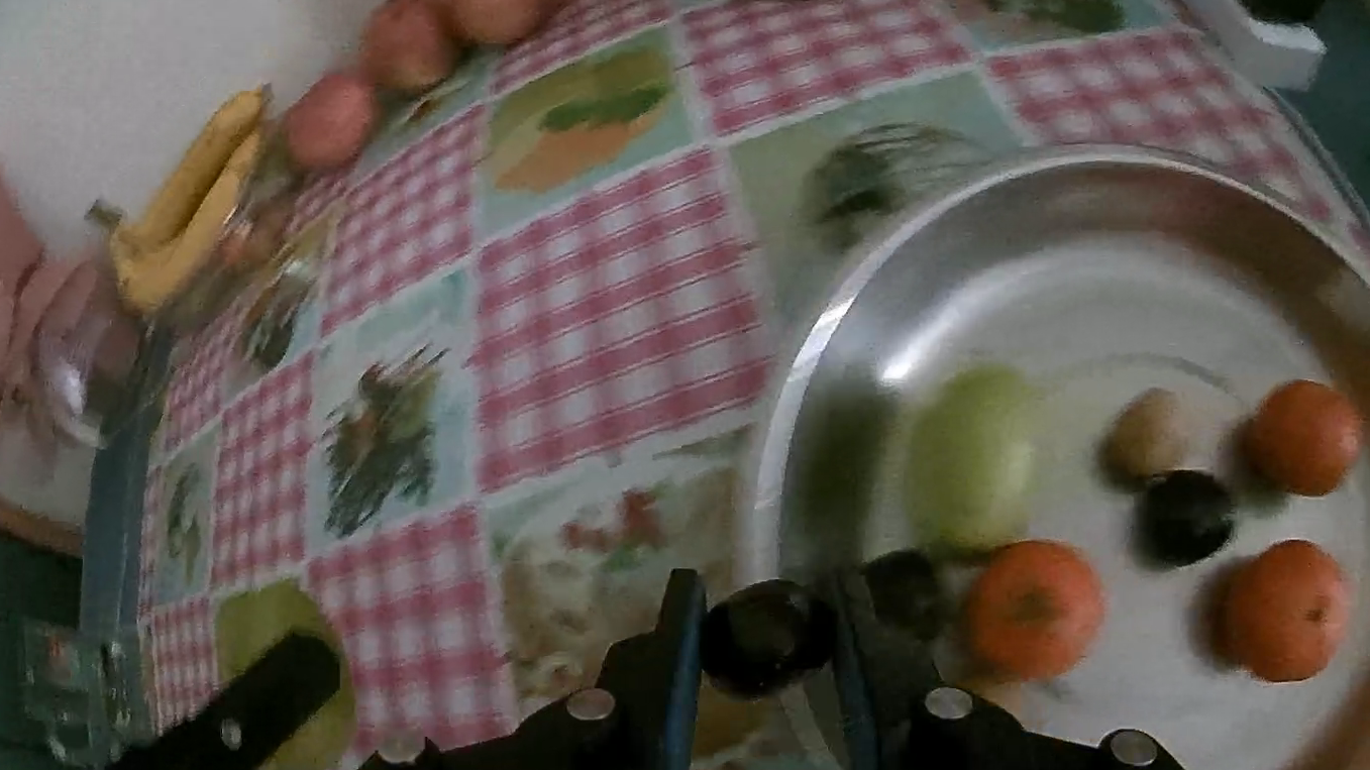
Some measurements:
Input: Which way in the image would the small dark round fruit at (763,637) need to slide to cover the green pear-shaped fruit at (970,458), left or right?
Output: Right.
Input: To centre the green pear-shaped fruit at (970,458) by trimming the frame, which side should I trim, right or left?
Output: Left.
Input: Sweeping your gaze down the frame from its upper edge, which would you notice first, the green pear-shaped fruit at (970,458) or the small dark round fruit at (763,637)?
Output: The green pear-shaped fruit.
